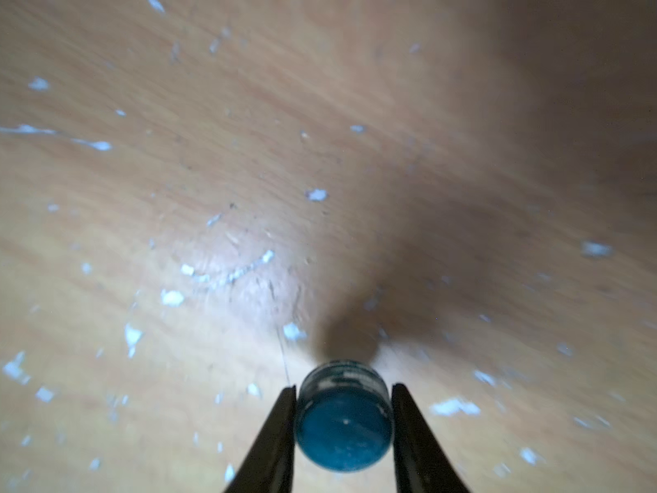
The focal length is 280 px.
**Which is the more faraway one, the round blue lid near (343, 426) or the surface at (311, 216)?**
The surface at (311, 216) is the more distant one.

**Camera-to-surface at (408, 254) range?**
Around 0.101 metres.

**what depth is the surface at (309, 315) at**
Roughly 0.109 metres from the viewpoint.

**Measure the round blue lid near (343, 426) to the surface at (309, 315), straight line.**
0.041 metres

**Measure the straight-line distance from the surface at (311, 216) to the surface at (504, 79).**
0.074 metres

